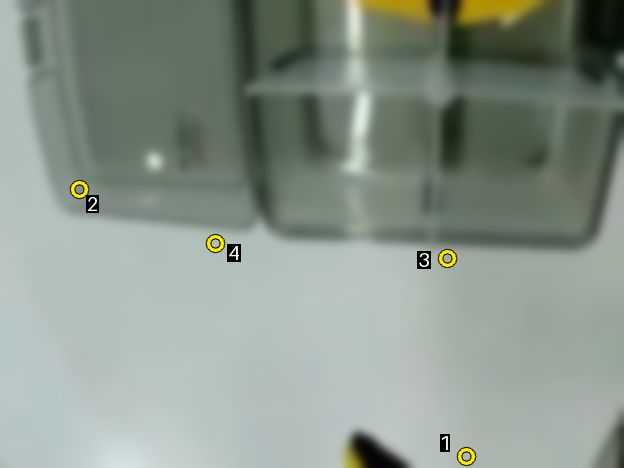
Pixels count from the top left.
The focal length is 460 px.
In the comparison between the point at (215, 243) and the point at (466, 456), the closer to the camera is the point at (215, 243).
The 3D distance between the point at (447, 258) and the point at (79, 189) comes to 17.7 cm.
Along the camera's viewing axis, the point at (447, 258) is 20.4 cm out.
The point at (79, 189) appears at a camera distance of 19.8 cm.
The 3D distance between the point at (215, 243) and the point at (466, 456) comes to 23.1 cm.
